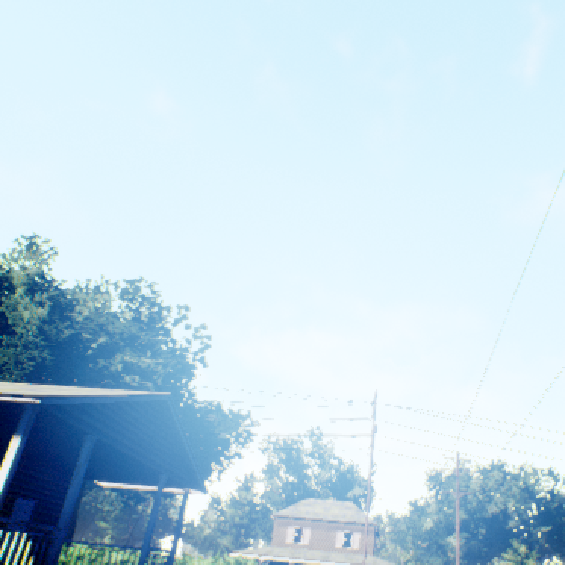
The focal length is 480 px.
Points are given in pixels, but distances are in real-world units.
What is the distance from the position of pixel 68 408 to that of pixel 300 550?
39.7 meters

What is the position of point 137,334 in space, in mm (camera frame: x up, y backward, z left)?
(-7256, -63120, 17904)

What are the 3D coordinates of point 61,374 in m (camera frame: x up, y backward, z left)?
(-11.97, -61.14, 26.42)

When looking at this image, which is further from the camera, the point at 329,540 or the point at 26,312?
the point at 26,312

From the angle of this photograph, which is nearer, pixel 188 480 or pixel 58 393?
pixel 58 393

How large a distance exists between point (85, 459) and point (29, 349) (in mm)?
50863

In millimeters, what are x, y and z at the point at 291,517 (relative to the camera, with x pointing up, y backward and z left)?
(-24129, -46190, -905)

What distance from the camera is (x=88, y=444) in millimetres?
13235

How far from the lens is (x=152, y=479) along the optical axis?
61.3ft

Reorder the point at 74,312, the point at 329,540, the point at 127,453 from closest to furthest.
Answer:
the point at 127,453 → the point at 329,540 → the point at 74,312

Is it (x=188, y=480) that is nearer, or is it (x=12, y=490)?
(x=12, y=490)

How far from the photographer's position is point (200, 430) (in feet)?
214

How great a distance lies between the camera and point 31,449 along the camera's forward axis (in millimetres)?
16159

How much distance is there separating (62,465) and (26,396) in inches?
357

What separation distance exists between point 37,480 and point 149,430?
5.73 m

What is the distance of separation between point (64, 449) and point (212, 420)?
49.8 m

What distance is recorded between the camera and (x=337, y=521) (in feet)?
148

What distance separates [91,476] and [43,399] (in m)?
10.8

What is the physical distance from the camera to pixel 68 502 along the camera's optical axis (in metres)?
12.4

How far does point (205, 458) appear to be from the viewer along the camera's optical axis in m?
65.4

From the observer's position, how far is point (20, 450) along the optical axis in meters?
10.9

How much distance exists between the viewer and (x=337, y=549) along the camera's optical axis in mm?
43977

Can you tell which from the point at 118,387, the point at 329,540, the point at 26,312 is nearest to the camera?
the point at 329,540
